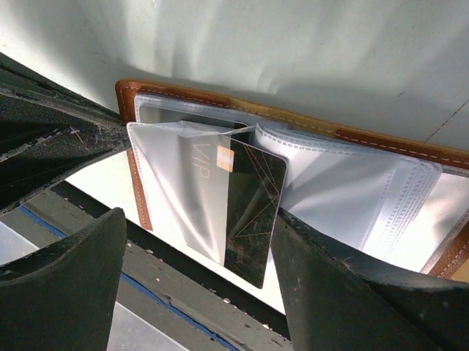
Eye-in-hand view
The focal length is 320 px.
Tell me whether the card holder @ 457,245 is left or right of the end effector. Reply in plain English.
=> Right, judging by the image.
